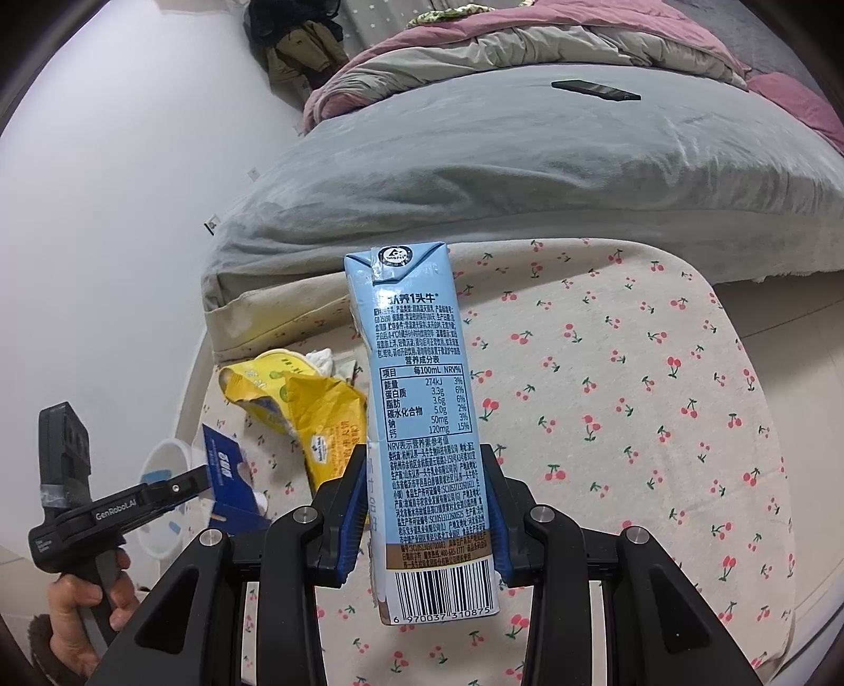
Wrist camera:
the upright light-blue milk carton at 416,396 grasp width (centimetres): 3.3
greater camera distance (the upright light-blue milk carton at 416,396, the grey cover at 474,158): grey cover
